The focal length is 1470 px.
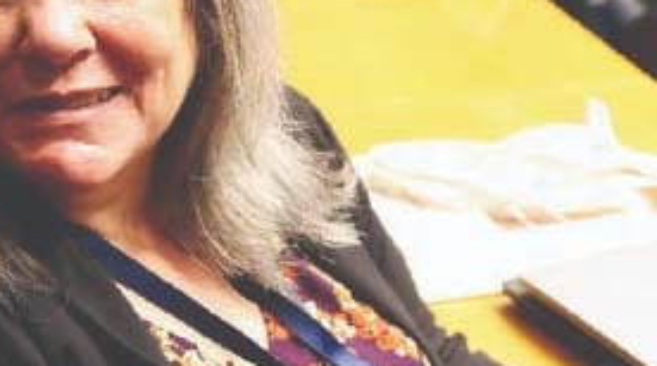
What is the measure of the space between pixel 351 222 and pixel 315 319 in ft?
0.58

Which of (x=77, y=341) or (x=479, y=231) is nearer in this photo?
(x=77, y=341)

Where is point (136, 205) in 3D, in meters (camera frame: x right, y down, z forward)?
(-0.17, 0.02, 1.28)

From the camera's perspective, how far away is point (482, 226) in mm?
1838

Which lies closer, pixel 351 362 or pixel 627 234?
pixel 351 362

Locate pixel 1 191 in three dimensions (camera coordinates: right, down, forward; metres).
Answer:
(-0.25, 0.01, 1.13)

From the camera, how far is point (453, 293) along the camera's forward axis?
1695 millimetres

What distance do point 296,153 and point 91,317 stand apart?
0.38 metres

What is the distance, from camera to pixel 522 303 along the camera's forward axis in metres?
1.65

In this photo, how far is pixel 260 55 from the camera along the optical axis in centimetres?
125

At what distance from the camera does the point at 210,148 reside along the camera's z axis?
4.21 ft

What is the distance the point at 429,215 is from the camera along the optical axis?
187 centimetres

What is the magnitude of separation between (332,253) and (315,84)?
98cm

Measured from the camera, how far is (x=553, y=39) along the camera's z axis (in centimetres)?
257

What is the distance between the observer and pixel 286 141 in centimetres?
140

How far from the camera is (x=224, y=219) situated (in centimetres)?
128

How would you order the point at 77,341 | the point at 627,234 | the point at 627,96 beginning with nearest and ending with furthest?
the point at 77,341, the point at 627,234, the point at 627,96

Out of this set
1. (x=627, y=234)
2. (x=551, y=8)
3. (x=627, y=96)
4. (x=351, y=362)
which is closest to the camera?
(x=351, y=362)

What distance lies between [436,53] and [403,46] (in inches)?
2.7

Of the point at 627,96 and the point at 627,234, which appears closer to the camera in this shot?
the point at 627,234

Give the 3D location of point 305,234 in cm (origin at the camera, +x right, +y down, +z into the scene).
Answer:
(-2, 5, 138)

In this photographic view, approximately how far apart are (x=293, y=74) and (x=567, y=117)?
18.3 inches

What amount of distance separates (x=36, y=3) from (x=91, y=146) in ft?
0.38
